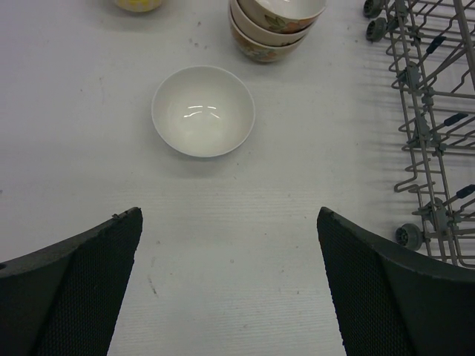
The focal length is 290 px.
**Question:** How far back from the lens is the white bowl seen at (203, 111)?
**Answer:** 0.397m

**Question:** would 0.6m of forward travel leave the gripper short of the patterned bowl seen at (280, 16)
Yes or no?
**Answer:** no

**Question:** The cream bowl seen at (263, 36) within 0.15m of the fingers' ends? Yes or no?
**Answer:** no

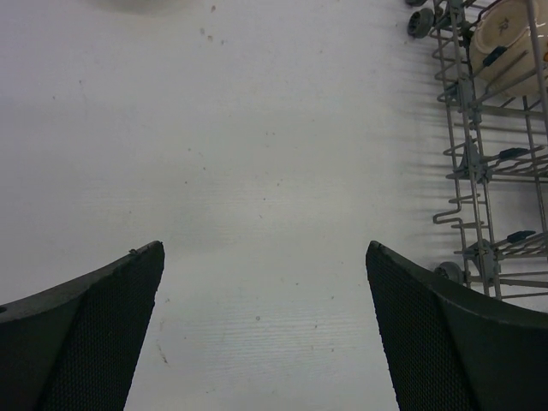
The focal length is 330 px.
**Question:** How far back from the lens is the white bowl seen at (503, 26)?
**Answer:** 0.353m

